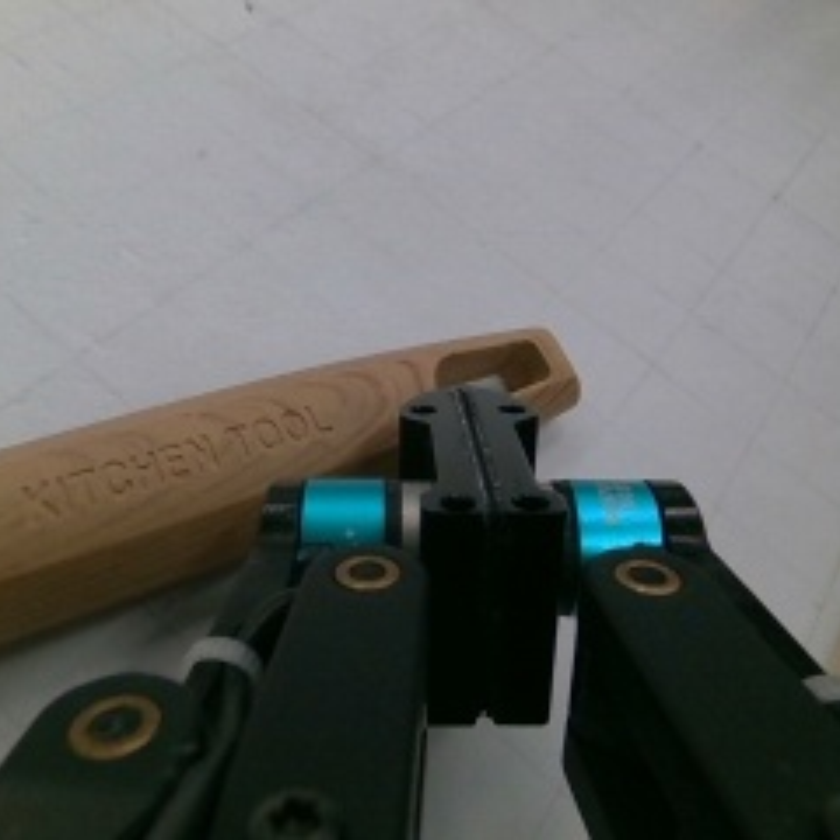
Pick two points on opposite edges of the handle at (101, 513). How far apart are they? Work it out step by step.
Actual size ≈ 2.3 cm
Endpoints: (77, 428), (126, 599)
Size in the image = √((126 - 77)² + (599 - 428)²) = 178 px
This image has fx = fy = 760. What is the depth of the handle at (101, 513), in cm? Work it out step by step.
Distance = focal length × actual size / size in the image = 760 × 2.3 / 178 = 9.8 cm
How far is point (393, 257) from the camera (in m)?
0.152
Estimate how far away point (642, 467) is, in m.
0.140
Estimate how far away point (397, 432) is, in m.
0.102
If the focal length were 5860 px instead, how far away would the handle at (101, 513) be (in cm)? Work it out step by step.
Distance = focal length × actual size / size in the image = 5860 × 2.3 / 178 = 75.7 cm
